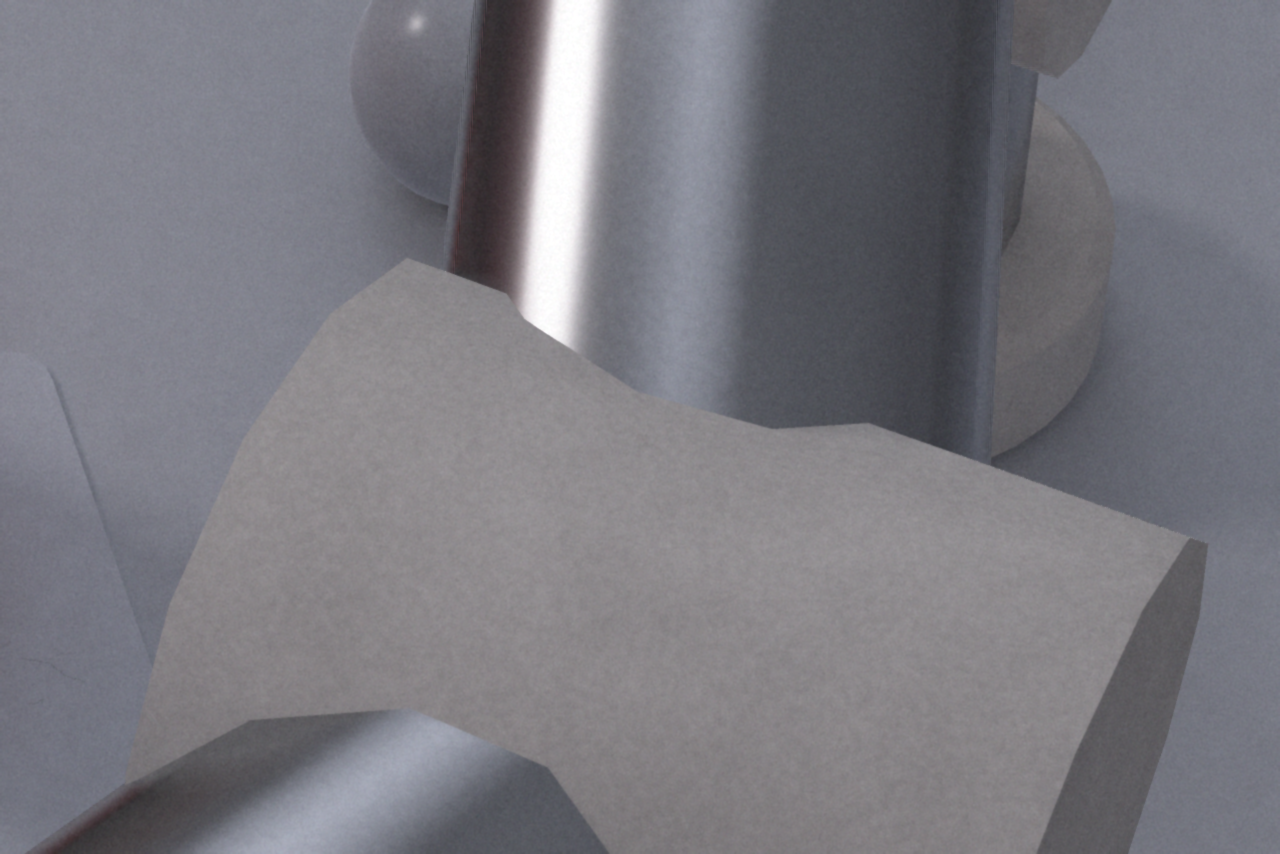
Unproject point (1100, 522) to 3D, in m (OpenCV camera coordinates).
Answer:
(0.041, 0.008, 0.320)

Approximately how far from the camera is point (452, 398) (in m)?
0.32

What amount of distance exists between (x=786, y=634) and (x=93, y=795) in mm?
397

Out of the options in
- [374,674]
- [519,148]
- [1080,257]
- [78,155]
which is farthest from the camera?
[78,155]

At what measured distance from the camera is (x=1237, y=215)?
779 millimetres

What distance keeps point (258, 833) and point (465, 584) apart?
0.093 feet

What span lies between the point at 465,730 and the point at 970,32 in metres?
0.09

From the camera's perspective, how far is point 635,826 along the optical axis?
0.998 ft

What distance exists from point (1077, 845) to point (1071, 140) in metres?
0.44

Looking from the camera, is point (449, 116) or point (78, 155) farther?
point (78, 155)

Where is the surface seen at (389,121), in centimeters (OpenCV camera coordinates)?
(-5.2, -6.3, 74.6)

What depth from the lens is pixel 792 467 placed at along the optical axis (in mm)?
318

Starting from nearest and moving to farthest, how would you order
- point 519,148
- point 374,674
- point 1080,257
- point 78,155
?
point 374,674
point 519,148
point 1080,257
point 78,155

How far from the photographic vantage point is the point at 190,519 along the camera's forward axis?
725 millimetres

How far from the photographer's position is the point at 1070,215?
731mm

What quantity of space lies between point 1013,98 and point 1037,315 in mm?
50

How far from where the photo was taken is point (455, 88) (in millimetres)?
737

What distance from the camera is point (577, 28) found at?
0.35m

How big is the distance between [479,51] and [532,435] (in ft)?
0.19

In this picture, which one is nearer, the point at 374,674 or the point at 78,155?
the point at 374,674

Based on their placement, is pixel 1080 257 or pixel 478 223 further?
pixel 1080 257

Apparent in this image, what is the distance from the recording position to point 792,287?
1.085 ft

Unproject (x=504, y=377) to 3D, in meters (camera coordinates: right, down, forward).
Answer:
(-0.012, -0.004, 0.323)
